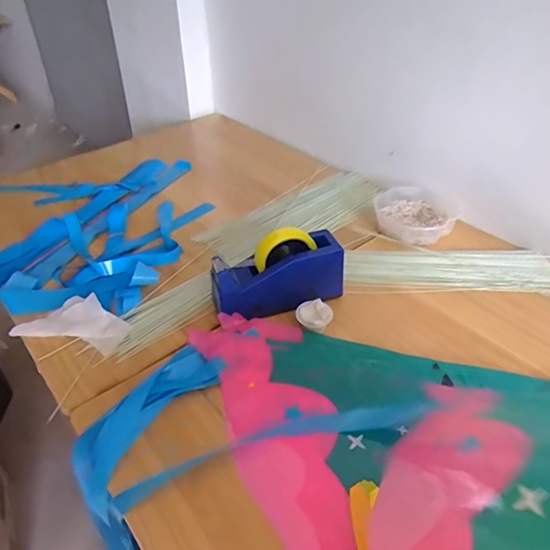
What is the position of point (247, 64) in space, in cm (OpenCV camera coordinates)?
(-9.5, -71.7, 154.0)

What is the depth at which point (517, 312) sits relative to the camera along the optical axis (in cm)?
72.6

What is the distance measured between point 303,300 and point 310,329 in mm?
56

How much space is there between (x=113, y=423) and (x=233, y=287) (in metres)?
0.244

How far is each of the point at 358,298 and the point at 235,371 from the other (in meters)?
0.245

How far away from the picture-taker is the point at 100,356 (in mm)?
690

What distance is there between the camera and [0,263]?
0.858m

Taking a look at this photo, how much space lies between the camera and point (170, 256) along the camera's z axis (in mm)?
839

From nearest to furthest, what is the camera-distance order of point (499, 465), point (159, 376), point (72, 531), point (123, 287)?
point (499, 465), point (159, 376), point (123, 287), point (72, 531)

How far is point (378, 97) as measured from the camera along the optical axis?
1.876 metres

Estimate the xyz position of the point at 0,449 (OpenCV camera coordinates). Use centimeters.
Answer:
(-72.0, 45.7, 119.0)

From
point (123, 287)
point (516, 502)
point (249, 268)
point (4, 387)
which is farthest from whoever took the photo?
point (4, 387)

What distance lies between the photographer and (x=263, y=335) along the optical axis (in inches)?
25.96

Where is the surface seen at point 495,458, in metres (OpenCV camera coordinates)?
(0.181, 0.151, 0.373)

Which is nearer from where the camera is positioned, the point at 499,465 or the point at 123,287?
the point at 499,465

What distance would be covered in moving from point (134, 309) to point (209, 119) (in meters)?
0.889

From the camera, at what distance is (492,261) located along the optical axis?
812 mm

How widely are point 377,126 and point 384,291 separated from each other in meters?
1.354

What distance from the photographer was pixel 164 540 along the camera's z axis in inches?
17.78

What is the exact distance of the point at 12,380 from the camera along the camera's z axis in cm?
130.2

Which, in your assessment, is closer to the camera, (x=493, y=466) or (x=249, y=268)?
(x=493, y=466)

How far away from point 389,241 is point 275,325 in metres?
0.324

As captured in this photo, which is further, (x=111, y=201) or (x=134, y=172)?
(x=134, y=172)
